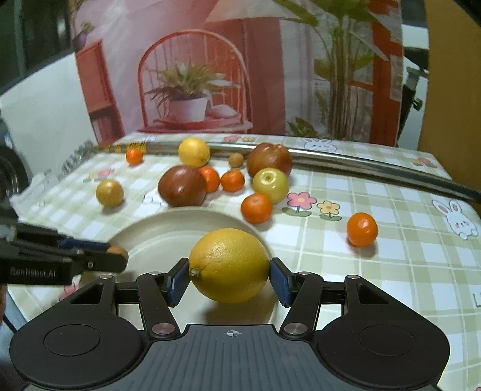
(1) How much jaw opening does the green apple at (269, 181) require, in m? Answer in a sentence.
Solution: From the image, the width of the green apple at (269, 181) is estimated at 0.046 m.
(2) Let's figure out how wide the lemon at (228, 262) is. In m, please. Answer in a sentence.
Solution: Width-wise, the lemon at (228, 262) comes in at 0.049 m.
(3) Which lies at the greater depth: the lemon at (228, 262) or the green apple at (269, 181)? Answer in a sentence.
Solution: Out of the lemon at (228, 262) and the green apple at (269, 181), the one further from the camera is the green apple.
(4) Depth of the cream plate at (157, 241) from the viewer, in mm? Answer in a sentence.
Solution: Measured from the camera, the cream plate at (157, 241) is 254 mm away.
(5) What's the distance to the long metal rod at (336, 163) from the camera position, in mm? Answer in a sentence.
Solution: Looking through the camera, the long metal rod at (336, 163) is about 332 mm away.
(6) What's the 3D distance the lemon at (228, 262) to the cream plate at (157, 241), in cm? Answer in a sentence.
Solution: A straight line from the lemon at (228, 262) to the cream plate at (157, 241) would be 15.5 cm long.
